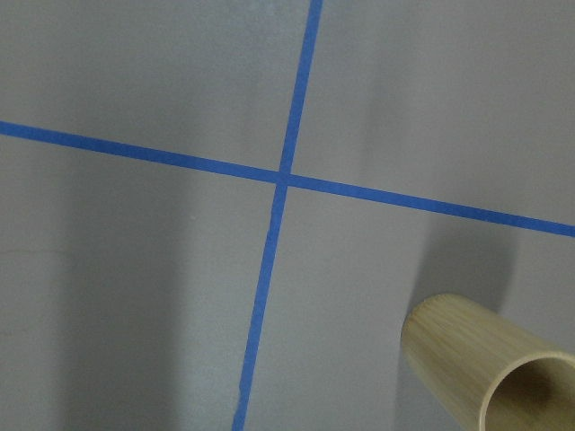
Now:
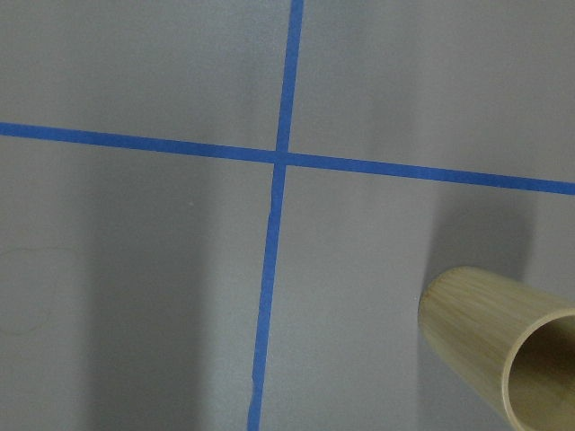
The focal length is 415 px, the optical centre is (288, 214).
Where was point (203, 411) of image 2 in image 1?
[189, 417]
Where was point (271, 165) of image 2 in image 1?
[273, 185]
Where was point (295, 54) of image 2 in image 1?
[304, 79]
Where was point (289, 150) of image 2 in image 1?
[292, 172]
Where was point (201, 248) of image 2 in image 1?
[199, 260]
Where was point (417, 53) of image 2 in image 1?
[421, 88]
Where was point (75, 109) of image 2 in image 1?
[83, 115]
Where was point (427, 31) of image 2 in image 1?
[432, 68]
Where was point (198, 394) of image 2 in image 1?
[185, 401]
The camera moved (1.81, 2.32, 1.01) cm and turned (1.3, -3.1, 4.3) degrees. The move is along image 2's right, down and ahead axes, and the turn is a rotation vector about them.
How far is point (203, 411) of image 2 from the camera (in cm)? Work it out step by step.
In image 1: (189, 417)
Lens distortion: small
Corrected for the turn = (189, 417) rotated by (-1.3, 3.1, -4.3) degrees = (227, 433)
Parallax in x = 227 - 203 = 24 px
Pixels from centre = 227 - 288 = -61 px
Depth = (focal length · move right - pixels from centre · move ahead) / parallax = (415 · 1.81 - (-61) · 1.01) / 24 = (751.15 - (-61.61)) / 24 = 812.76 / 24 = 33.9 cm
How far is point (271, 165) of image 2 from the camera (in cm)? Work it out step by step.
In image 1: (273, 185)
Lens distortion: small
Corrected for the turn = (273, 185) rotated by (-1.3, 3.1, -4.3) degrees = (294, 195)
Parallax in y = 195 - 165 = 30 px
Pixels from centre = 195 - 214 = -19 px
Depth = (focal length · move down - pixels from centre · move ahead) / parallax = (415 · 2.32 - (-19) · 1.01) / 30 = (962.8 - (-19.19)) / 30 = 981.99 / 30 = 32.7 cm
